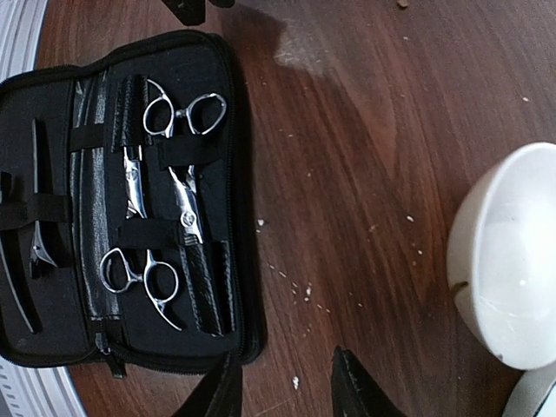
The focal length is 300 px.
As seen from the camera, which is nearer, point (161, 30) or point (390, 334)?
point (390, 334)

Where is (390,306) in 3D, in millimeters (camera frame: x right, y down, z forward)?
(66, 61, 165)

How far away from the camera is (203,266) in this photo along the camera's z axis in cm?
15.6

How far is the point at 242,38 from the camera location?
0.182 meters

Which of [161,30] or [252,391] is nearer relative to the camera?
[252,391]

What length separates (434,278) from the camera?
0.165 m

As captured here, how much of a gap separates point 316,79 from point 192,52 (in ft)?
0.274

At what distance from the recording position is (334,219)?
0.170m

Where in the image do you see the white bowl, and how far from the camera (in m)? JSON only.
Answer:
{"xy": [508, 251], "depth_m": 0.154}

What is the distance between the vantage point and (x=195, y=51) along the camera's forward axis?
6.65 inches

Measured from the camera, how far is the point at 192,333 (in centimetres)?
16.1

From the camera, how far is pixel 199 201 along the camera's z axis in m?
0.164

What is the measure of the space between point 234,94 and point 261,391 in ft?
0.629

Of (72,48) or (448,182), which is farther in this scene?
(72,48)

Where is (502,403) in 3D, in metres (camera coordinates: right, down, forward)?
(0.177, 0.158, 0.153)

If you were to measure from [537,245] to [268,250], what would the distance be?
0.181m

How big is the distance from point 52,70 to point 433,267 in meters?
0.311

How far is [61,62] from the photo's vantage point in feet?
0.622
